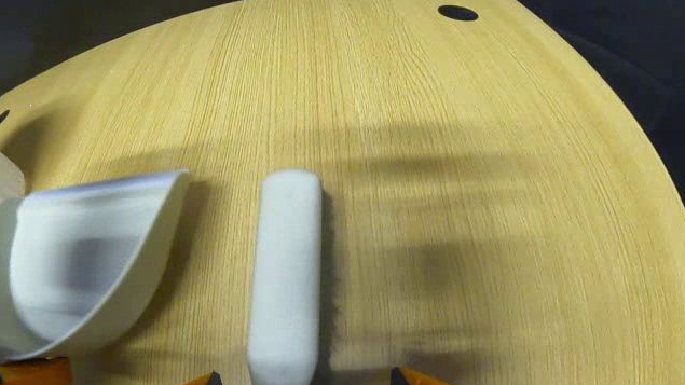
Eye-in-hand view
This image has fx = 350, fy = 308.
farther from camera: the spot at (346, 156) or the spot at (402, 54)?
[A] the spot at (402, 54)
[B] the spot at (346, 156)
[A]
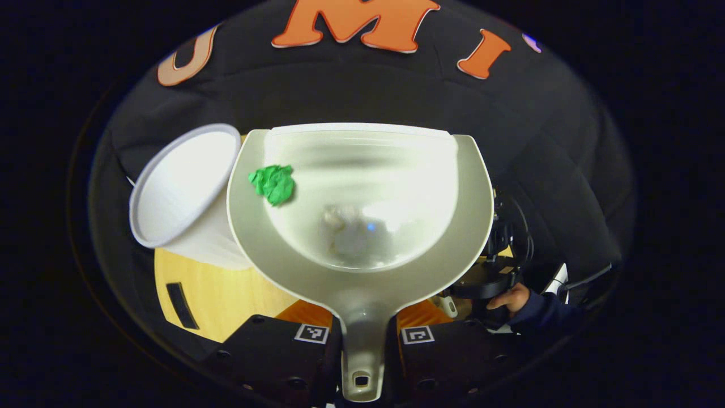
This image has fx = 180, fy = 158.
farther from camera: the spot at (374, 279) or the spot at (450, 204)?
[A] the spot at (450, 204)
[B] the spot at (374, 279)
[A]
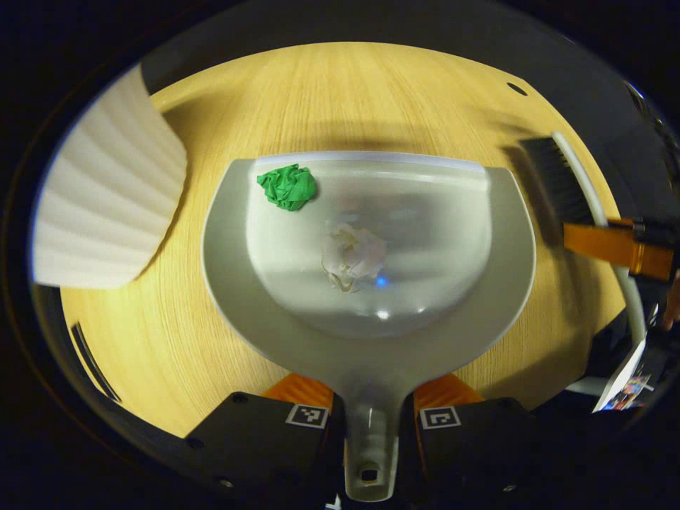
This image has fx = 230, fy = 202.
farther from camera: the spot at (423, 396) or the spot at (319, 195)?
[A] the spot at (423, 396)
[B] the spot at (319, 195)
[B]
